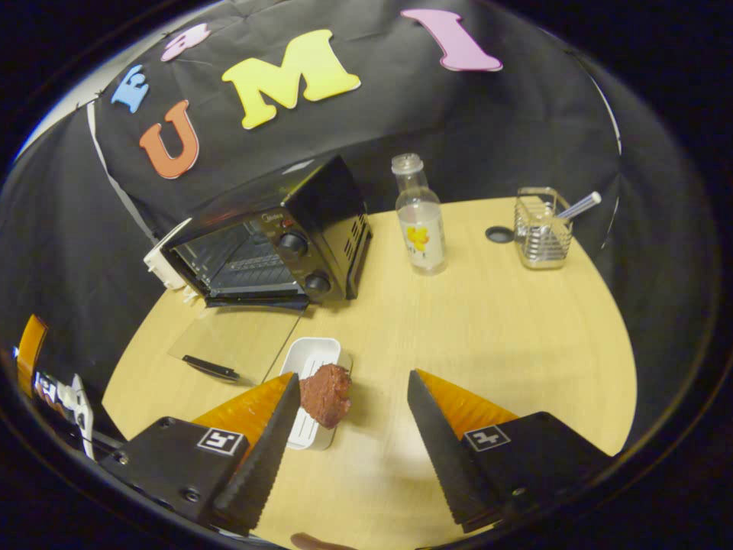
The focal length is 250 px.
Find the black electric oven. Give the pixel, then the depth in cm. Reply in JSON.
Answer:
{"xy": [273, 240], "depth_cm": 29.9}

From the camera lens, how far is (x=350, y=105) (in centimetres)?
45.0

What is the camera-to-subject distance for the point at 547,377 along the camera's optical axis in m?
0.20

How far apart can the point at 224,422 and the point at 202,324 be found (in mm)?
501

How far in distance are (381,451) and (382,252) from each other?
15.14 inches

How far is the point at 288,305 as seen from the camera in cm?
38.1

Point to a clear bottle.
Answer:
(419, 221)

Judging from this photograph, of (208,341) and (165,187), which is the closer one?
(208,341)

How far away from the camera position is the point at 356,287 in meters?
0.42

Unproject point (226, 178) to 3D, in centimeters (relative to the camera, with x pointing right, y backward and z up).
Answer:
(-42.0, -60.8, 33.9)

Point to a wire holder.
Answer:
(543, 229)

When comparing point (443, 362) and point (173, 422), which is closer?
point (173, 422)

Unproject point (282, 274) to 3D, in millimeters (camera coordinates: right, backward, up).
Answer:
(-158, -443, 1)

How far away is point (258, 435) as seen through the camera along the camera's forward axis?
7.2 cm

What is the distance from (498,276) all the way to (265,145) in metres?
0.65

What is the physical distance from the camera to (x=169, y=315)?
55.6 centimetres

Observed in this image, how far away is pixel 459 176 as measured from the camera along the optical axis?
542mm

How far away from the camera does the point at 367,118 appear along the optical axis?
1.547 ft

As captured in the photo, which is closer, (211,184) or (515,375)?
(515,375)

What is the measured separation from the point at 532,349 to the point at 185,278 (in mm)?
614

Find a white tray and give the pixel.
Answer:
(312, 367)

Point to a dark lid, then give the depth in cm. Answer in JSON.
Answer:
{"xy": [498, 234], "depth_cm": 42.9}
